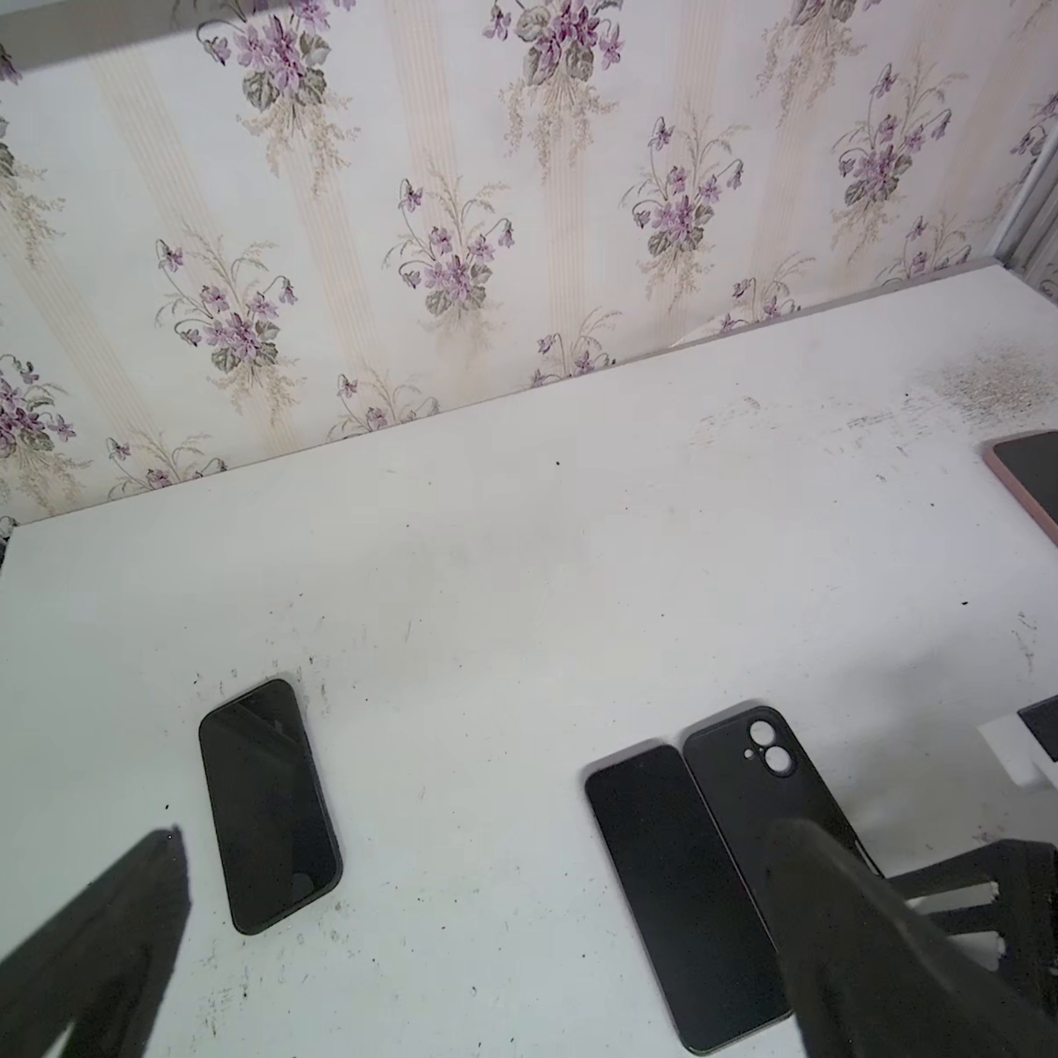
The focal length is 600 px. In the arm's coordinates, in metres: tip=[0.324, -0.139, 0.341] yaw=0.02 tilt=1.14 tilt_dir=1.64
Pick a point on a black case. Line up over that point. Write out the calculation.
Black case: pixel (748, 795)
Where the gripper would land: (541, 984)
Gap right in the picture ≈ 0.144 m
Gap up in the picture ≈ 0.092 m
Picture right, in the arm's axes = (cos(yaw), sin(yaw)) = (cos(0.02), sin(0.02)) = (1.000, 0.020)
Picture up, in the arm's axes = (-sin(yaw), cos(yaw)) = (-0.020, 1.000)
Move = gap right × picture right + gap up × picture up = 0.144 × (1.000, 0.020) + 0.092 × (-0.020, 1.000) = (0.142, 0.095) m
New position = tip + move = (0.324, -0.139) + (0.142, 0.095) = (0.466, -0.044) m
Length of the move = √(0.142² + 0.095²) = 0.171 m
Lined up before the move (within 0.02 m)? 0.171 ≥ 0.02, so no
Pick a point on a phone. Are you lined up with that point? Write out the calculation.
Phone: pixel (283, 868)
Where the gripper would land: (541, 984)
Gap right in the picture ≈ -0.167 m
Gap up in the picture ≈ 0.060 m
Picture right, in the arm's axes = (cos(yaw), sin(yaw)) = (cos(0.02), sin(0.02)) = (1.000, 0.020)
Picture up, in the arm's axes = (-sin(yaw), cos(yaw)) = (-0.020, 1.000)
Move = gap right × picture right + gap up × picture up = -0.167 × (1.000, 0.020) + 0.060 × (-0.020, 1.000) = (-0.168, 0.057) m
New position = tip + move = (0.324, -0.139) + (-0.168, 0.057) = (0.156, -0.082) m
Length of the move = √((-0.168)² + 0.057²) = 0.177 m
Lined up (within 0.02 m)? 0.177 ≥ 0.02, so no
